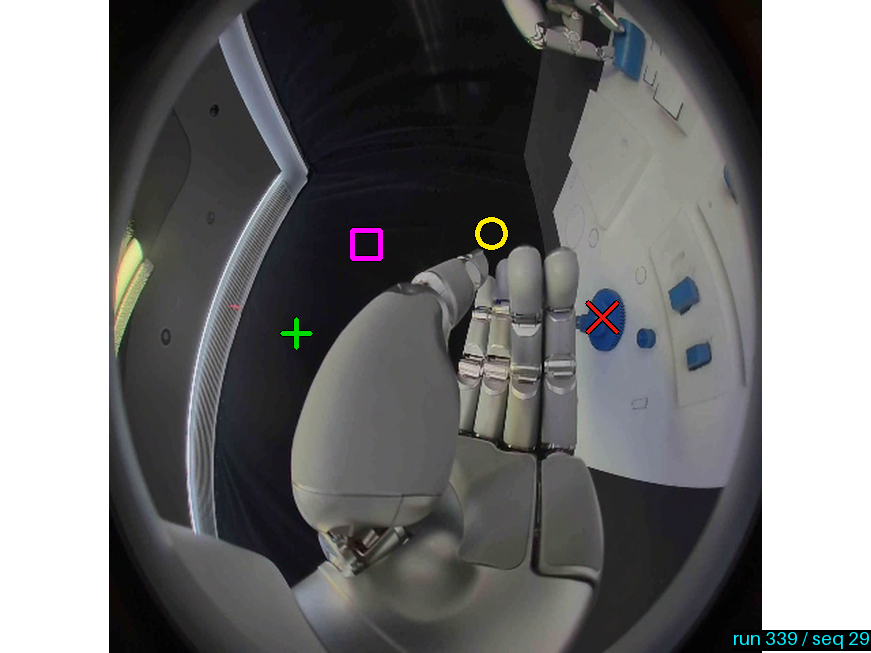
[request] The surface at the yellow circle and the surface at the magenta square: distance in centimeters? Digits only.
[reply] 61.1
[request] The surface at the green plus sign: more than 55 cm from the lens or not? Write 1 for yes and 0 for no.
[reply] 1
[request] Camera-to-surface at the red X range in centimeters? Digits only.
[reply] 16.4
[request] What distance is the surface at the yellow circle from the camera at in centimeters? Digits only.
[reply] 78.0
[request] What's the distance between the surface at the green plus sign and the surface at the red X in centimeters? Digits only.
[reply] 111.8
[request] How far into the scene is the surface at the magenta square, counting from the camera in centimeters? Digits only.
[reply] 86.2
